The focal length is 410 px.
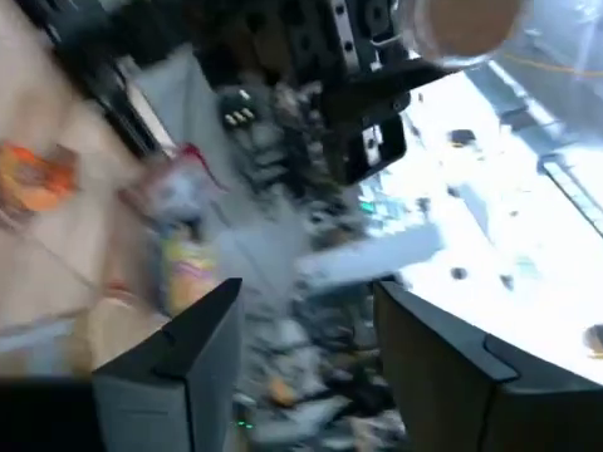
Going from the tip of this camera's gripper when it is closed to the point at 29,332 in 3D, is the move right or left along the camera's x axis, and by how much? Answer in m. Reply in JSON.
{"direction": "left", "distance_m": 0.207}

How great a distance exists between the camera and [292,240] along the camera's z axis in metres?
5.345

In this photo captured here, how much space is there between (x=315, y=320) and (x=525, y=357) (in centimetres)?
400.8

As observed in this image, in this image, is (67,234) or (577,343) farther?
(577,343)

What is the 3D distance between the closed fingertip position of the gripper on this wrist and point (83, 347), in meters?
0.234

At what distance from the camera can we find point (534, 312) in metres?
3.956

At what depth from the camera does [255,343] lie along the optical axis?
3915 millimetres

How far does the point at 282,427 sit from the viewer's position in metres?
3.180

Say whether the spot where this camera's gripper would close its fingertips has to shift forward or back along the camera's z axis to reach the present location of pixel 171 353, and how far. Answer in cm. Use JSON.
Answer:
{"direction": "back", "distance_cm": 4.6}

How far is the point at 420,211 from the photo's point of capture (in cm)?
473.0

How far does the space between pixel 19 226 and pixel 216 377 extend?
1.338 ft

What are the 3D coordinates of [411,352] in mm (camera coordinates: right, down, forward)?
(22, 26, 84)

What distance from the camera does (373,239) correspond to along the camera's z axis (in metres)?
4.814

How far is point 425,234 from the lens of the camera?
15.368 feet

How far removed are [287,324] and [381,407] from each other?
1.566 meters

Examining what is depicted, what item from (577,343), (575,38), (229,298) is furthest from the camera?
(577,343)

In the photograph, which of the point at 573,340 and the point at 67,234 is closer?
the point at 67,234

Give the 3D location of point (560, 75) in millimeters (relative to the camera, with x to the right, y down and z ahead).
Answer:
(2190, -1272, 3595)

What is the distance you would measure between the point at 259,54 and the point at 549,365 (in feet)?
0.819

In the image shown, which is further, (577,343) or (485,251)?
(485,251)

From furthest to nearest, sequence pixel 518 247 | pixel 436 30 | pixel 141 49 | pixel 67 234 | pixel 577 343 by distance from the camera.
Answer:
pixel 518 247, pixel 577 343, pixel 141 49, pixel 67 234, pixel 436 30

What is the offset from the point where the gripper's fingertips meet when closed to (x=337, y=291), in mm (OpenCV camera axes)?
(335, 617, 3857)

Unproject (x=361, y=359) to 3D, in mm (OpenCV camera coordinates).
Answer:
(481, 1093, 3365)

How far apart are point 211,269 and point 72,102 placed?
1.009ft

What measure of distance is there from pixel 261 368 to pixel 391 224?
221.4 centimetres

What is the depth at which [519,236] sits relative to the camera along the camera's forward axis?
406.3 centimetres

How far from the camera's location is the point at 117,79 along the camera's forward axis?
0.610 meters
